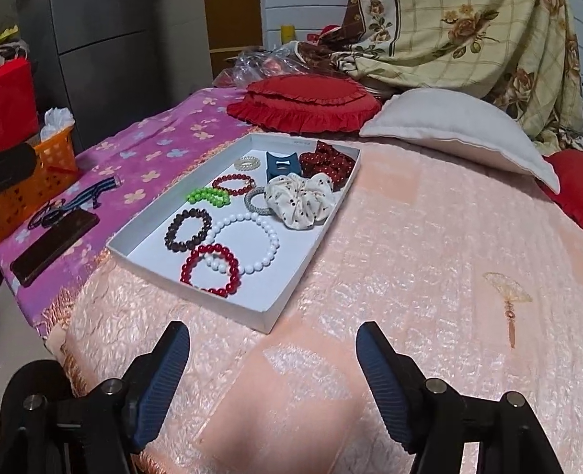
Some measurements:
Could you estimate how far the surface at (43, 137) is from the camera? approximately 39.6 cm
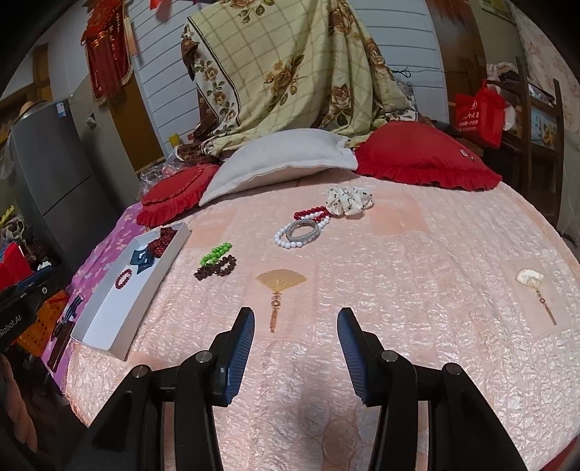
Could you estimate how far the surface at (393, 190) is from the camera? approximately 42.5 cm
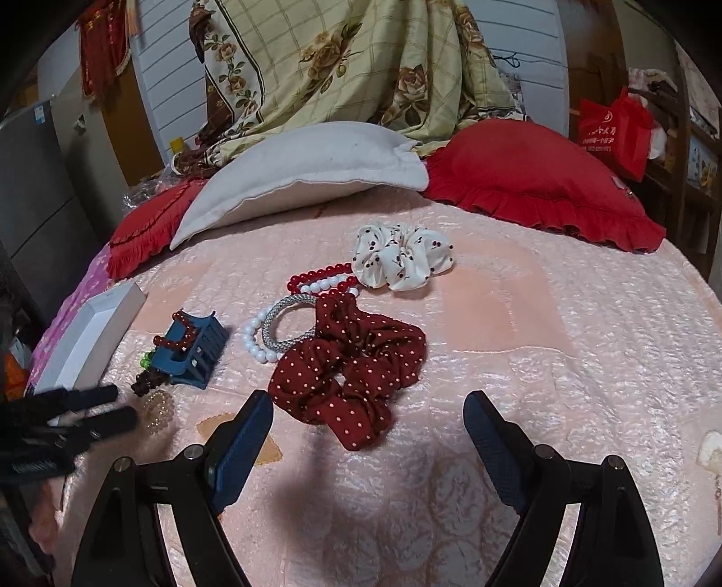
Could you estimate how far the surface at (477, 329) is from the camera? approximately 19.3 cm
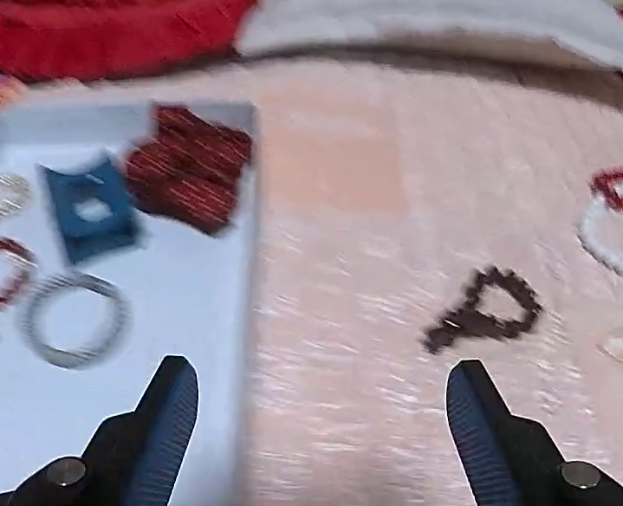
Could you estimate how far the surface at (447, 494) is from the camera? approximately 21.4 cm
